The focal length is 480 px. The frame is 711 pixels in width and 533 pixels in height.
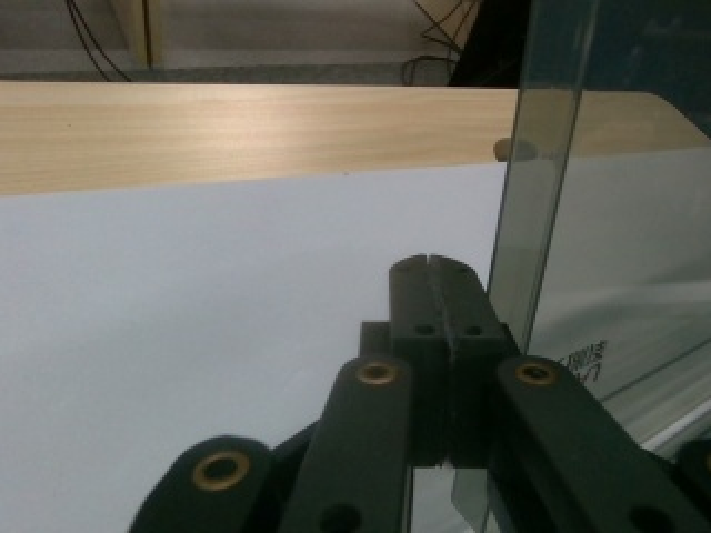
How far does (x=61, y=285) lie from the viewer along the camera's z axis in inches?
6.53

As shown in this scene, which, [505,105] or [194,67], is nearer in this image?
[505,105]

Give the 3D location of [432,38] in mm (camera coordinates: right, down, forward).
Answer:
(313, -922, 1933)

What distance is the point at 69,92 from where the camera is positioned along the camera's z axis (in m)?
0.255

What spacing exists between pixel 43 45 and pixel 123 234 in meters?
1.415

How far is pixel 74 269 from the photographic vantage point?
170 millimetres

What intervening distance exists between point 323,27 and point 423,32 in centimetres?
44.6

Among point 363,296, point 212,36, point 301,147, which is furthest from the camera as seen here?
point 212,36

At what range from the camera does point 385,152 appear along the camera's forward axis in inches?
11.61

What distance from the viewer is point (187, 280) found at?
179 mm

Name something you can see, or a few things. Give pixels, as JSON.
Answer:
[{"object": "lid", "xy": [665, 234]}]

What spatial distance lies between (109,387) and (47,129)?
0.493ft

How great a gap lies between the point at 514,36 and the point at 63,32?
1.178m

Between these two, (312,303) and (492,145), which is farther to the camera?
(492,145)

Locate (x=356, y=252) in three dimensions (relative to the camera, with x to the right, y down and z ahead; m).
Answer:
(0.001, -0.006, 0.208)

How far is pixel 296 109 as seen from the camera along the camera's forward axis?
0.296 m

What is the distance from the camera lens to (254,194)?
8.41 inches

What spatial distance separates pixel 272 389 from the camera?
16.2 cm
